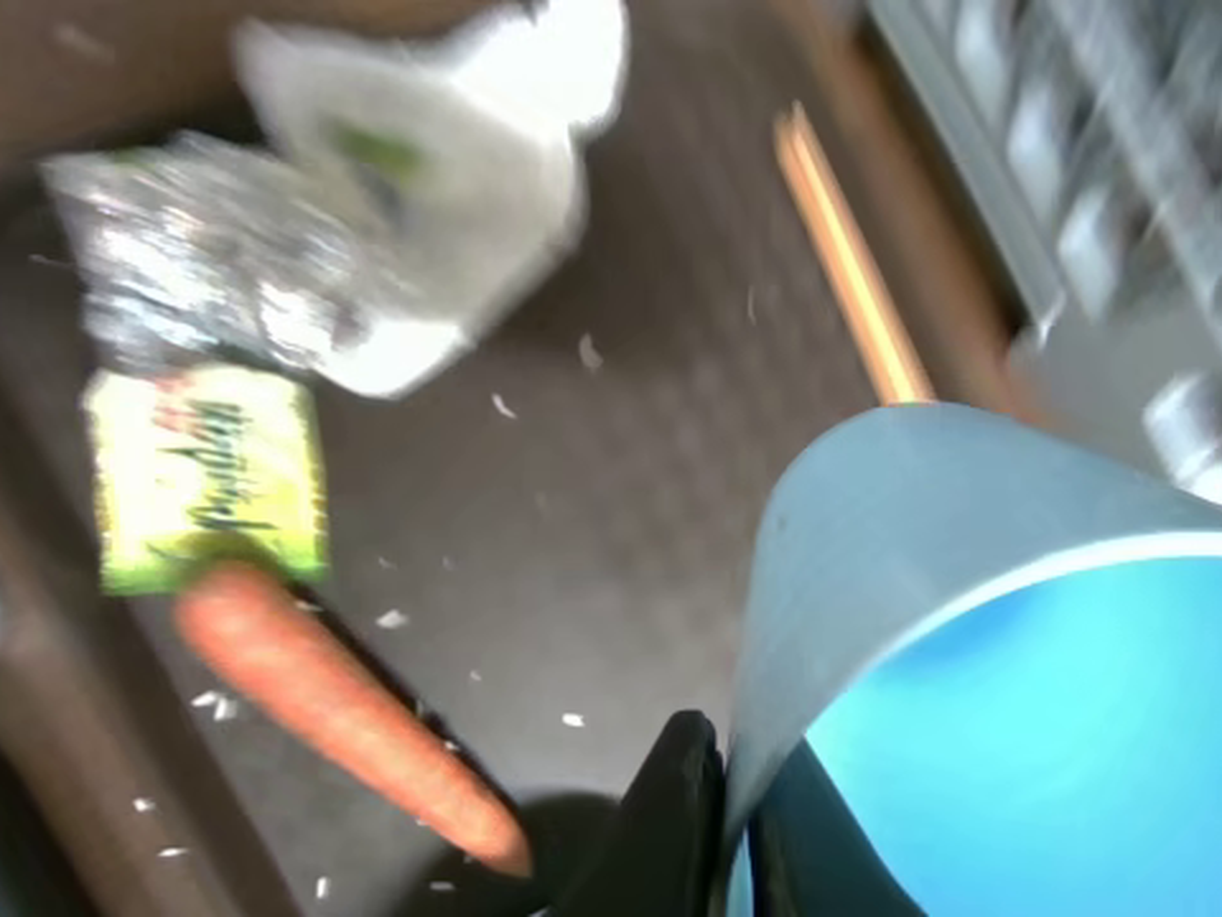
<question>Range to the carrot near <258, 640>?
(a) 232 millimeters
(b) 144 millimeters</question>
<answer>(a) 232 millimeters</answer>
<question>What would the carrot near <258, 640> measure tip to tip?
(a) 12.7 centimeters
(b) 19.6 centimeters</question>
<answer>(a) 12.7 centimeters</answer>
